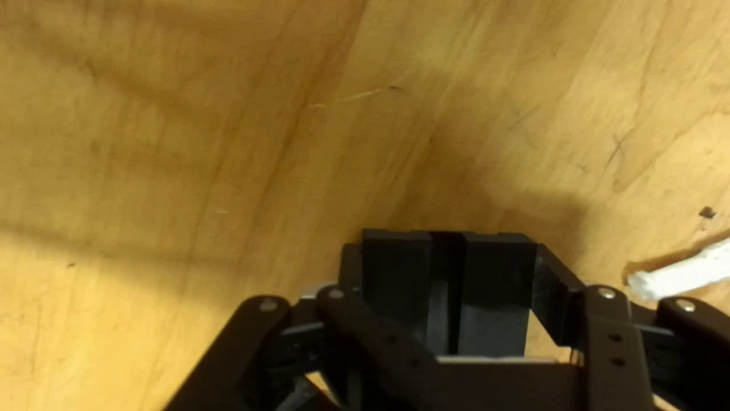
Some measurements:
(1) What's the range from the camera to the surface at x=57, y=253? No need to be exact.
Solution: 16 cm
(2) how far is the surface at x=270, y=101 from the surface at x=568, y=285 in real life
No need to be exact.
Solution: 12 cm
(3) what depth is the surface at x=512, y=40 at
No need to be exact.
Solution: 14 cm
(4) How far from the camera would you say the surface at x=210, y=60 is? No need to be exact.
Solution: 14 cm
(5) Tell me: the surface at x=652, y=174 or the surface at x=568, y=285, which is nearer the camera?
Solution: The surface at x=568, y=285
